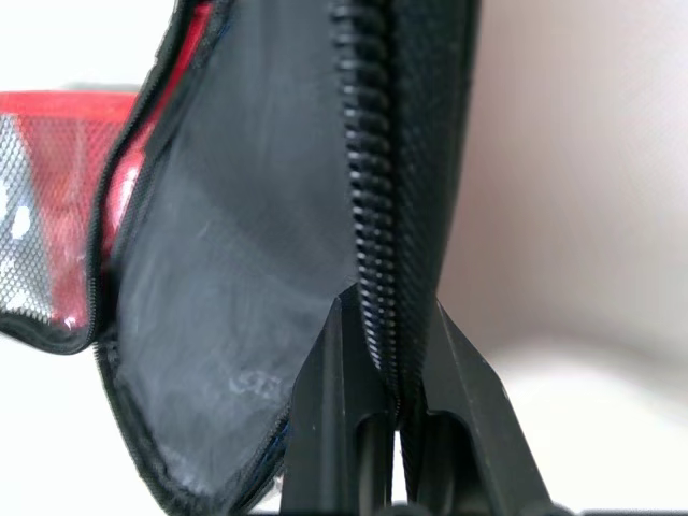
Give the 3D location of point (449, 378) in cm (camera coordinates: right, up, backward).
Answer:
(1.7, -1.9, -6.5)

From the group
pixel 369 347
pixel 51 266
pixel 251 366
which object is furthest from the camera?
pixel 51 266

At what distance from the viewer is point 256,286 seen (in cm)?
13.5

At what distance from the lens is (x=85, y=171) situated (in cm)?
17.4

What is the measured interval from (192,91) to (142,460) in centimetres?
14.0

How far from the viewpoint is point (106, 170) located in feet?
0.540

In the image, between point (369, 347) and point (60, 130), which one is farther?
point (60, 130)

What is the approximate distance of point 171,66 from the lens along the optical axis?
0.489 feet

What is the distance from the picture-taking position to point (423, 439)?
62 millimetres

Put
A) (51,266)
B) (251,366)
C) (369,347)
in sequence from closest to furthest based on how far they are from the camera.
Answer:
(369,347) → (251,366) → (51,266)

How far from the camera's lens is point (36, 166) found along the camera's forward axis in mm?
186

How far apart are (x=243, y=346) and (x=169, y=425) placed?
51 mm

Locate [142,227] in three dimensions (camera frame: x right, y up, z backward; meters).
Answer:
(-0.077, 0.012, -0.166)

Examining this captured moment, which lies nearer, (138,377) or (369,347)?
(369,347)

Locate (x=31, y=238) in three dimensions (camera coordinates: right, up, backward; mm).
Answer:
(-145, 9, -198)

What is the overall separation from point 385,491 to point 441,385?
0.68 inches

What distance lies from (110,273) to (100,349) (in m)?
0.034

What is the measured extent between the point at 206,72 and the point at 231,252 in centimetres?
6.3

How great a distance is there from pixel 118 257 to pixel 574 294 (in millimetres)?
165

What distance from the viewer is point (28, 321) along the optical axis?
0.200m

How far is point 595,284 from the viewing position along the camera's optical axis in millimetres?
100

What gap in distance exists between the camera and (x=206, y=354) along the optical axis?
14.7 cm

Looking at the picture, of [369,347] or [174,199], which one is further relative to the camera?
[174,199]
